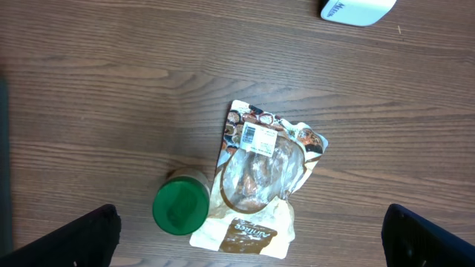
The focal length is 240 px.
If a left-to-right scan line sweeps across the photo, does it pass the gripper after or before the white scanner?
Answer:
Before
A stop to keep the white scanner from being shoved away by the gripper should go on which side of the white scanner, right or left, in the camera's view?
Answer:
Right
